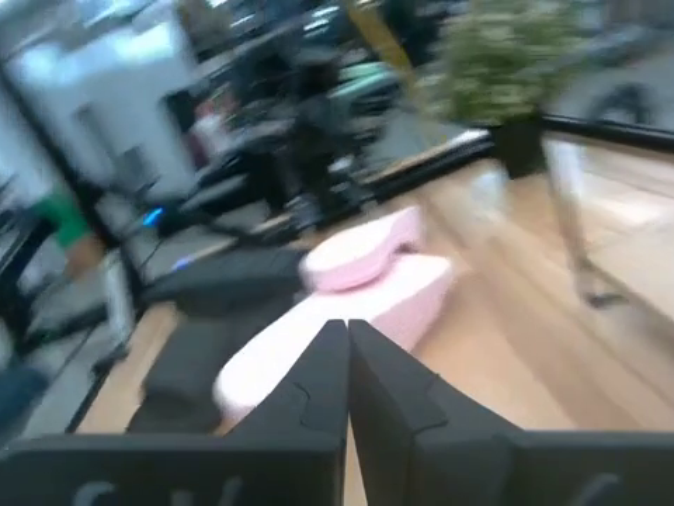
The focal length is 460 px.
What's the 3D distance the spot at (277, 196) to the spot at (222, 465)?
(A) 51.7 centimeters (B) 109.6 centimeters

B

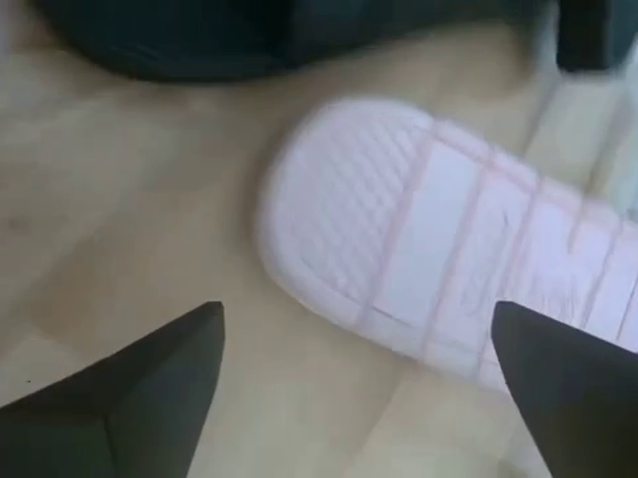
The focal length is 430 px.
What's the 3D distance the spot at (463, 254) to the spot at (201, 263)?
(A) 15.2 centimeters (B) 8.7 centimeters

B

